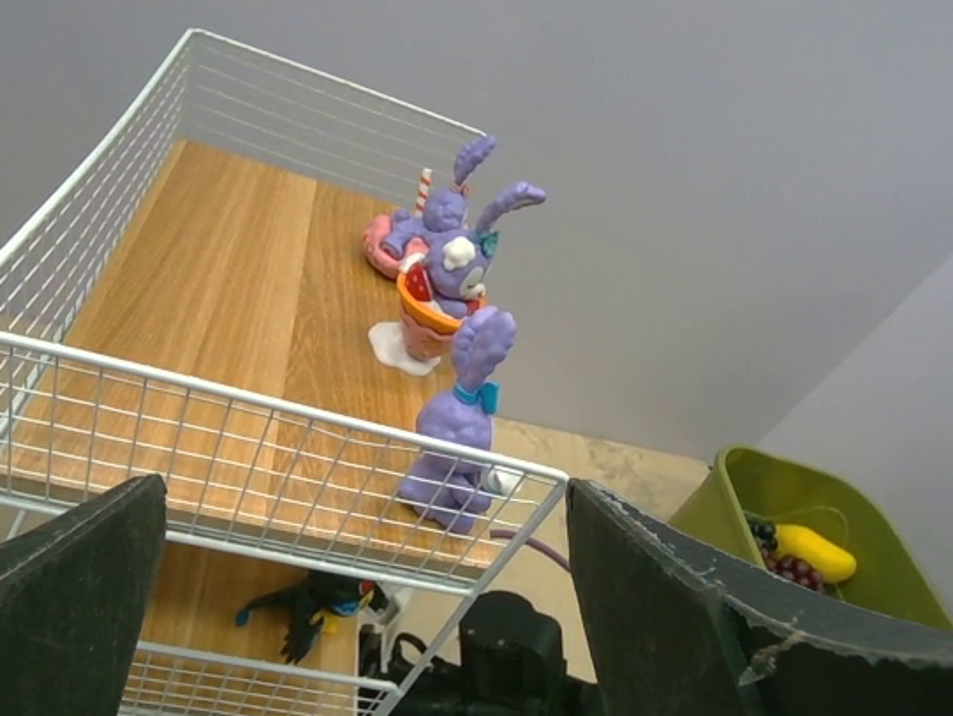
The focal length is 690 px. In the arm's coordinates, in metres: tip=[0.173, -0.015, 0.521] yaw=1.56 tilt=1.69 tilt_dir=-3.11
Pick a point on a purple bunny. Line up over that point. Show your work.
Purple bunny: pixel (443, 485)
Spot straight below the gripper: (261, 688)
Error right in the image ~ 0.049 m
Error up in the image ~ 0.067 m
Image right, in the arm's axes = (cos(yaw), sin(yaw)) = (cos(1.56), sin(1.56)) = (0.011, 1.000)
Image up, in the arm's axes = (-sin(yaw), cos(yaw)) = (-1.000, 0.011)
Move = error right * image right + error up * image up = 0.049 * (0.011, 1.000) + 0.067 * (-1.000, 0.011) = (-0.066, 0.050) m
Target = tip + move = (0.173, -0.015) + (-0.066, 0.050) = (0.107, 0.035) m
Length of the move = sqrt((-0.066)**2 + 0.050**2) = 0.083 m
Lined up to begin with (within 0.02 m)? 0.083 >= 0.02, so no
